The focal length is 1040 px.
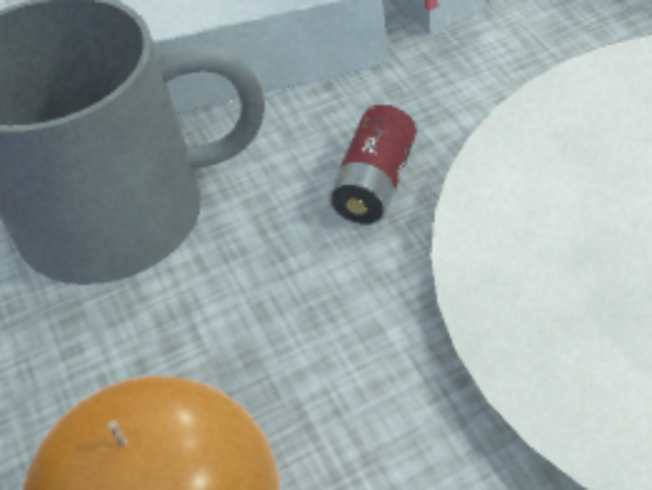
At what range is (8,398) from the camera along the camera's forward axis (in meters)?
0.415

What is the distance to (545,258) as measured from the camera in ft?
1.360

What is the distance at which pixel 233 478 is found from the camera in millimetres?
311

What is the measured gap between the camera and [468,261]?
0.411m

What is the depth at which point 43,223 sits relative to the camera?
42.1 centimetres

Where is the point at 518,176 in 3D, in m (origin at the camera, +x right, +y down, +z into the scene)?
(0.083, -0.030, 0.441)

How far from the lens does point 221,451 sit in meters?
0.313

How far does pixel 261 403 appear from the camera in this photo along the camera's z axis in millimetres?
397

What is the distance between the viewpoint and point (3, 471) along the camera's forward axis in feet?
1.295

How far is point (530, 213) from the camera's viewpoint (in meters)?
0.428

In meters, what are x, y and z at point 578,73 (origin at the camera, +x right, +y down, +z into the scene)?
(0.119, -0.080, 0.474)
